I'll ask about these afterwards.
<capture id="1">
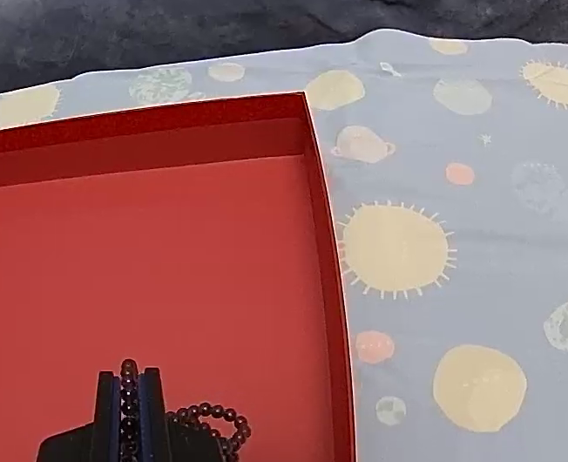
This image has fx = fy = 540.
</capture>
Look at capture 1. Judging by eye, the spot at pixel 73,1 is 75.9 centimetres from the camera.
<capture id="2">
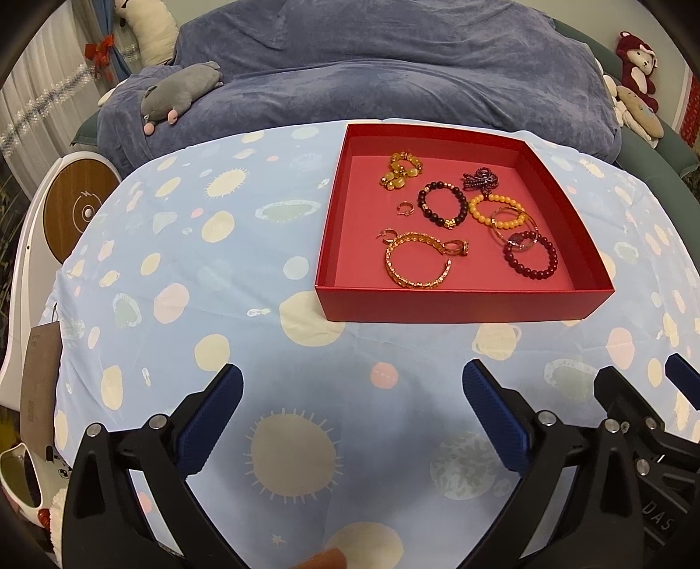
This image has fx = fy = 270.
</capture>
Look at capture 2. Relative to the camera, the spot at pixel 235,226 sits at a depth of 27.7 centimetres.
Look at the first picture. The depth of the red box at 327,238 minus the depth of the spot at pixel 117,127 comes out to -6.4 centimetres.
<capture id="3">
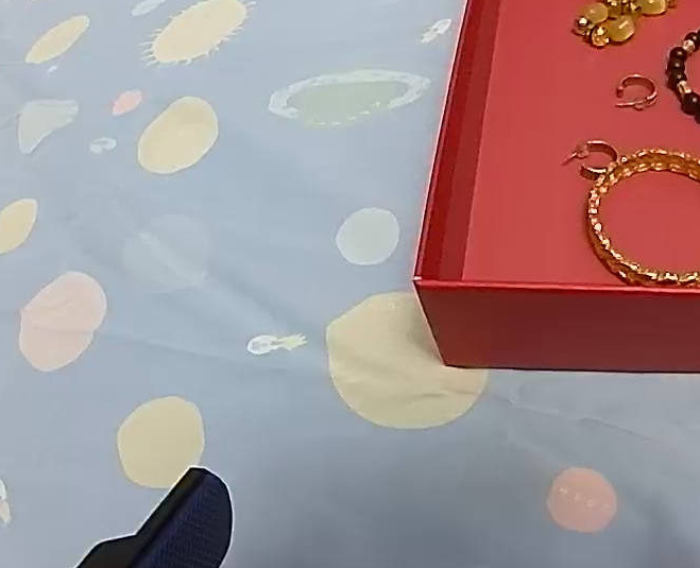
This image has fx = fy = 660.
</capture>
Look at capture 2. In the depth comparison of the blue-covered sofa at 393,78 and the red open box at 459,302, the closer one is the red open box.
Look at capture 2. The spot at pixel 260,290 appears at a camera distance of 22.6 centimetres.
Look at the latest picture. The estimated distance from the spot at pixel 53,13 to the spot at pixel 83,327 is 32.0 centimetres.
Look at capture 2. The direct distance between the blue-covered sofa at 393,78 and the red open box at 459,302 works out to 86.1 centimetres.
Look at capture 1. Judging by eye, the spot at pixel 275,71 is 41.9 centimetres from the camera.
